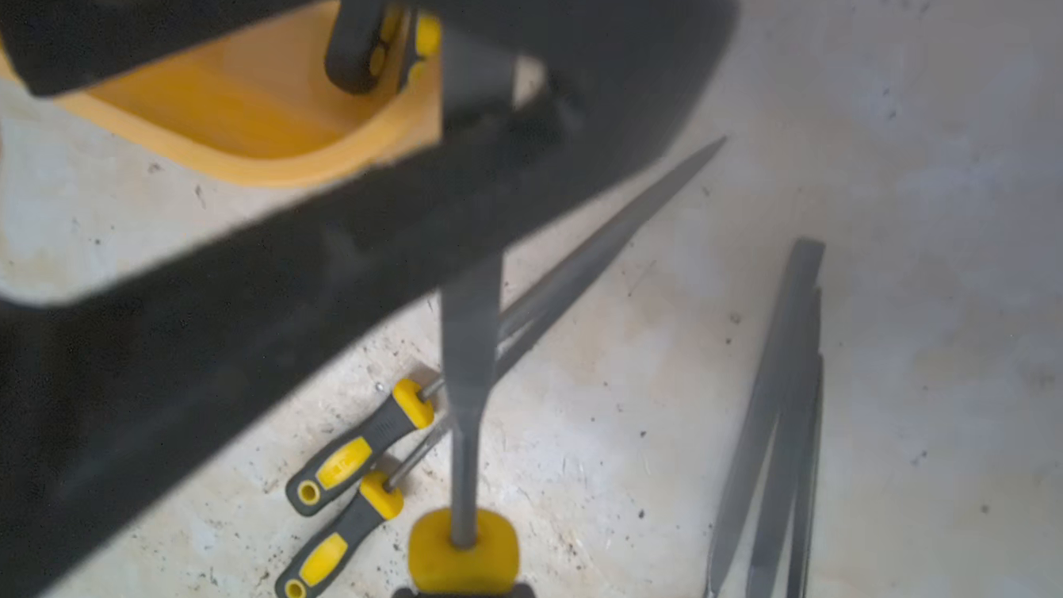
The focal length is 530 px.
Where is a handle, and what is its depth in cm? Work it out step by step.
Pixel: (405, 415)
Edge pixels: (293, 508), (421, 397)
Size in pixels = sqrt((421 - 293)^2 + (508 - 397)^2) = 169 px
Actual size ≈ 5.9 cm
Distance = focal length * actual size / size in pixels = 530 * 5.9 / 169 = 18.5 cm
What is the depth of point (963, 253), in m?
0.140
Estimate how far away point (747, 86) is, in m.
0.147
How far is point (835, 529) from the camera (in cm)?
15.7
